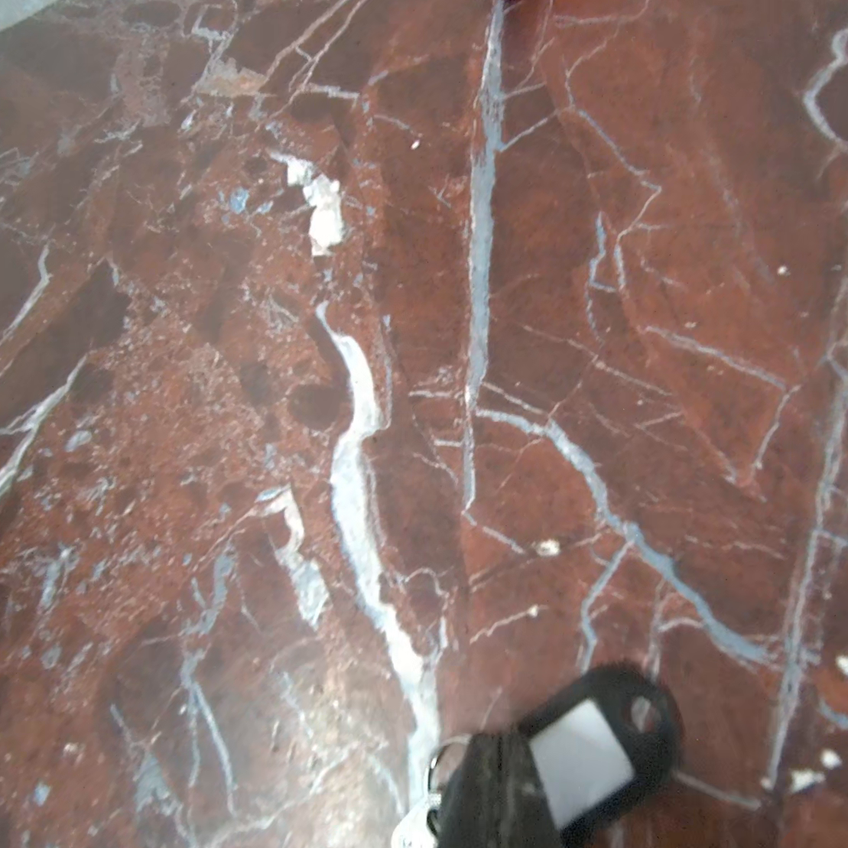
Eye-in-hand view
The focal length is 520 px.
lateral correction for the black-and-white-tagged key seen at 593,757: Right.
